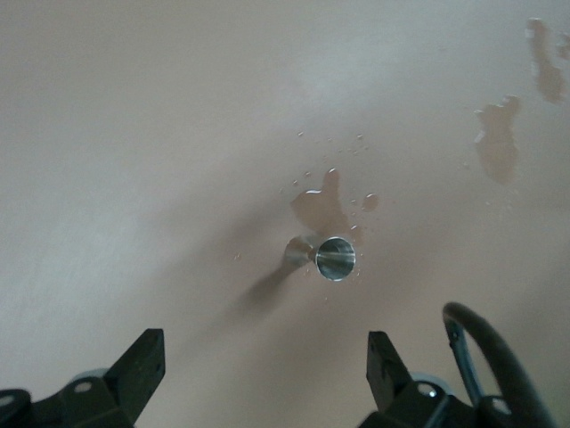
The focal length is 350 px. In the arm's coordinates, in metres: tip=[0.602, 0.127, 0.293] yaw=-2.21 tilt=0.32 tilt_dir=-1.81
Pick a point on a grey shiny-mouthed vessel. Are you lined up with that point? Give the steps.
Grey shiny-mouthed vessel: at (339, 262)
Spot straight below the gripper: (212, 274)
Gap right in the image ≈ 0.133 m
Gap up in the image ≈ 0.018 m
Image right, in the arm's axes = (cos(yaw), sin(yaw)) = (cos(-2.21), sin(-2.21)) = (-0.597, -0.803)
Image up, in the arm's axes = (-sin(yaw), cos(yaw)) = (0.803, -0.597)
Move = gap right × image right + gap up × image up = 0.133 × (-0.597, -0.803) + 0.018 × (0.803, -0.597) = (-0.065, -0.118) m
Target = tip + move = (0.602, 0.127) + (-0.065, -0.118) = (0.537, 0.009) m
Length of the move = √((-0.065)² + (-0.118)²) = 0.135 m
Lined up (within 0.02 m)? 0.135 ≥ 0.02, so no
